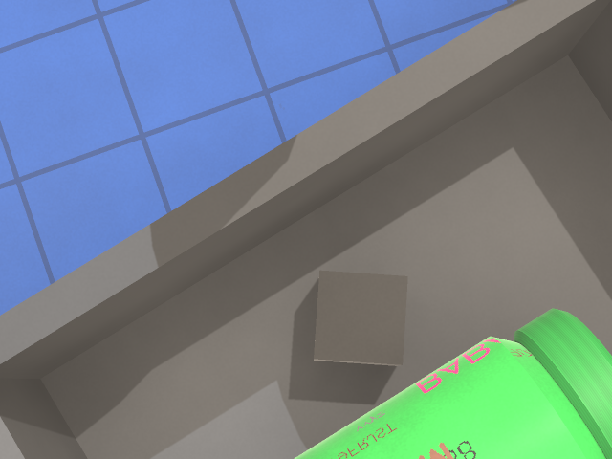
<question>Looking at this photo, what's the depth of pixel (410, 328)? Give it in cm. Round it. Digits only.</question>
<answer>38</answer>
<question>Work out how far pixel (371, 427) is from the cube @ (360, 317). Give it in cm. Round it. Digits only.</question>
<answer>4</answer>
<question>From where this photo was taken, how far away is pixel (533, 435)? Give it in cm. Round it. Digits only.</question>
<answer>32</answer>
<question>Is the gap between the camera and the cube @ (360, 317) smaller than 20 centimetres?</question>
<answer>No</answer>
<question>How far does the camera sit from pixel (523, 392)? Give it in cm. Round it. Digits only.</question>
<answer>32</answer>
